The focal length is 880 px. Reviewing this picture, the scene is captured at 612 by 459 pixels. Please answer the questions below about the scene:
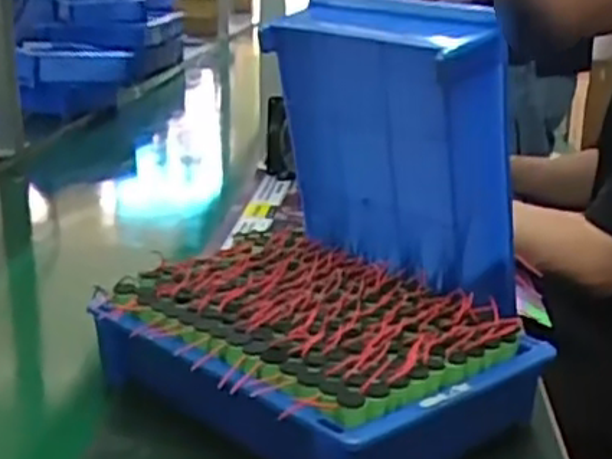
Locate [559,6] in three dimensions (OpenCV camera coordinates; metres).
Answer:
(0.323, -0.284, 1.129)

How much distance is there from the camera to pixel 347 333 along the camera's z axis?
24.29 inches

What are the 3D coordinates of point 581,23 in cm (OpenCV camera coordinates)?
(35.3, -26.4, 113.4)

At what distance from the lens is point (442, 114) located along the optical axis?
64.7 cm

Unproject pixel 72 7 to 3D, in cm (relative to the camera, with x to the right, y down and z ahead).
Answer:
(-65.2, -61.9, 250.4)

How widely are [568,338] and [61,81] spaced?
1.222m

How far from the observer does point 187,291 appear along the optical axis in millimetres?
689

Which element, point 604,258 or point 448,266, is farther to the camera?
point 604,258

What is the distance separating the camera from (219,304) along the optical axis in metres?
0.666

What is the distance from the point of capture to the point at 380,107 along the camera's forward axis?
0.681m

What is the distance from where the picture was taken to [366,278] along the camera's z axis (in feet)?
2.303

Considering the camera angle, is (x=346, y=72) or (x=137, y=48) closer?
(x=346, y=72)

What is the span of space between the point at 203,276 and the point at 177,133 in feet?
7.205

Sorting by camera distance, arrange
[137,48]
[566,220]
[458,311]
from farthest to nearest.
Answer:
[137,48]
[566,220]
[458,311]

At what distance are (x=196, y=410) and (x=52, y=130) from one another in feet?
4.335

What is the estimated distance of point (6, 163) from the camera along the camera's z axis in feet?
4.963

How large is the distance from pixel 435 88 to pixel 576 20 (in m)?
0.591

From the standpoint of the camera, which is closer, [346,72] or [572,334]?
[346,72]

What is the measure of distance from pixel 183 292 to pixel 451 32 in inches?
11.15

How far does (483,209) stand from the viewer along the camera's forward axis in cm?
73.0

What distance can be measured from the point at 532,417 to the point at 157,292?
299mm

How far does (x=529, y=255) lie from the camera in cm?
101.0

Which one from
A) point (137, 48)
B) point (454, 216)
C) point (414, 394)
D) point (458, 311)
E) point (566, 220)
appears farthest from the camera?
point (137, 48)
